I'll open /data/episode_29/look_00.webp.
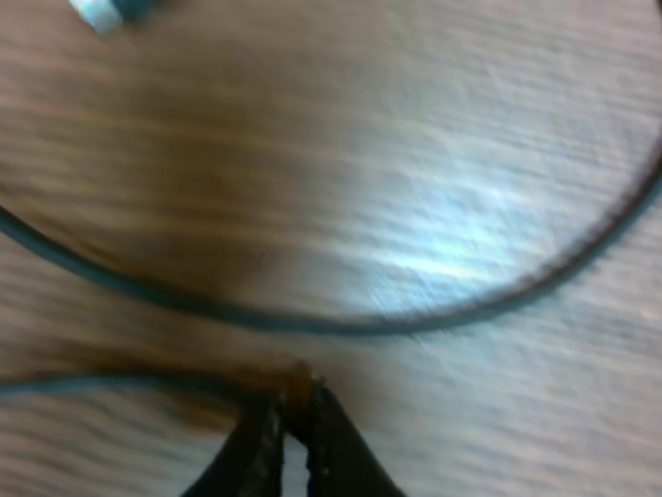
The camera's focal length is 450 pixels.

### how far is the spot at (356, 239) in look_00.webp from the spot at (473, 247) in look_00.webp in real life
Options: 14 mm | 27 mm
27 mm

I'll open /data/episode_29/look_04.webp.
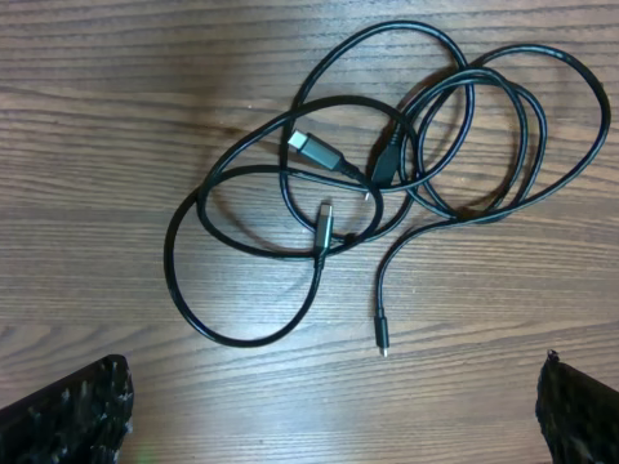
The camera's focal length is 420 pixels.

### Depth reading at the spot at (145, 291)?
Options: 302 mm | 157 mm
302 mm

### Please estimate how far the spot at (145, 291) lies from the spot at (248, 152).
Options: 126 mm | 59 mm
126 mm

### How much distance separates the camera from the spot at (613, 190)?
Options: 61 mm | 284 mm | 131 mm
284 mm

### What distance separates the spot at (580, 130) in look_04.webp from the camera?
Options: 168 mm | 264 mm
264 mm

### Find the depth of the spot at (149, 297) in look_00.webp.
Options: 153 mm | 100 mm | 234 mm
100 mm

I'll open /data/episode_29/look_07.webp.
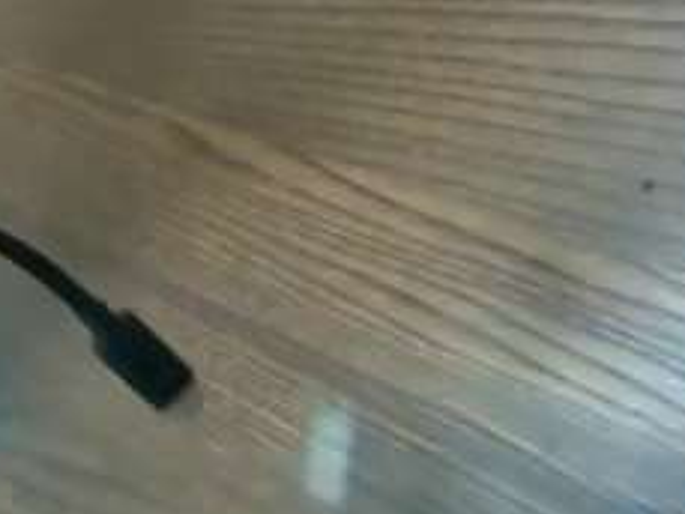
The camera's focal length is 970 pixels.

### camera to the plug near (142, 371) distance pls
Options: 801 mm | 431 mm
431 mm

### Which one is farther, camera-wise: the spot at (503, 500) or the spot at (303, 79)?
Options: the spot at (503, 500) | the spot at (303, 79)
the spot at (303, 79)

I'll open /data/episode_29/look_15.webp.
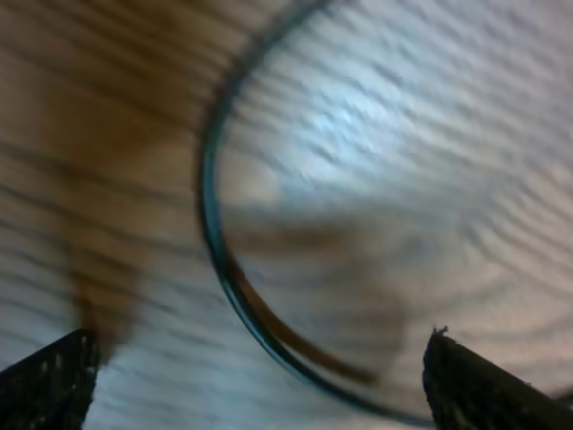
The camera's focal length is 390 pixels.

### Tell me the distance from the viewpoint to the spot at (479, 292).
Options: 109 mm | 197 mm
109 mm

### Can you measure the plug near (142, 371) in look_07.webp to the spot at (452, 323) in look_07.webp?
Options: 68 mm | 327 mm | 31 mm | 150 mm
150 mm

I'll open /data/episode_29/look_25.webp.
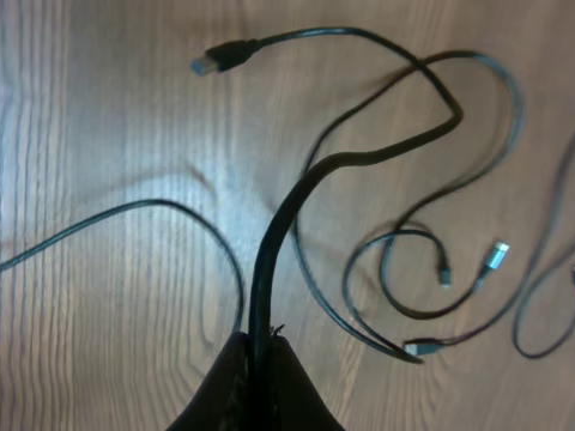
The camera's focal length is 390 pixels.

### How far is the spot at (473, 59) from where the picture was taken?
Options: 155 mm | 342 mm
342 mm

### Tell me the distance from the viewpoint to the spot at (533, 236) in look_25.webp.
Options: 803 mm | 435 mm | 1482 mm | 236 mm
435 mm

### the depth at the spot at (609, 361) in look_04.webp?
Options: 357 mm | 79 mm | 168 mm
357 mm

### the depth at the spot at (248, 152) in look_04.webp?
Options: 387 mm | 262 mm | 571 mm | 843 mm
262 mm

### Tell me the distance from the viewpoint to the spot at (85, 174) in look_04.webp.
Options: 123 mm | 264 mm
264 mm

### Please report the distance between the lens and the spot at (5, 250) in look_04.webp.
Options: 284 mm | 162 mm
284 mm

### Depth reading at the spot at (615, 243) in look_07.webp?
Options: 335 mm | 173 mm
335 mm

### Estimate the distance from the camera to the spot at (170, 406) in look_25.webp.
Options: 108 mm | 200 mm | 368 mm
368 mm

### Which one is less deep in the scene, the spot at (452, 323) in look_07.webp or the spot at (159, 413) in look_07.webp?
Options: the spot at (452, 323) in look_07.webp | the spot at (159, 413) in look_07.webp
the spot at (452, 323) in look_07.webp

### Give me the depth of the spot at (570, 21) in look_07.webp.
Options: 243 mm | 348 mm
348 mm

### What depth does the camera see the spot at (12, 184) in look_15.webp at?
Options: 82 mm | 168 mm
82 mm

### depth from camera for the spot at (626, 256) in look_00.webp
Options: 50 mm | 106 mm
106 mm

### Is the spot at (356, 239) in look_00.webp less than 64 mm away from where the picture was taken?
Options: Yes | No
No

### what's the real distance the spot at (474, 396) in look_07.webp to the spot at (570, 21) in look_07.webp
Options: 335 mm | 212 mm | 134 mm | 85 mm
134 mm

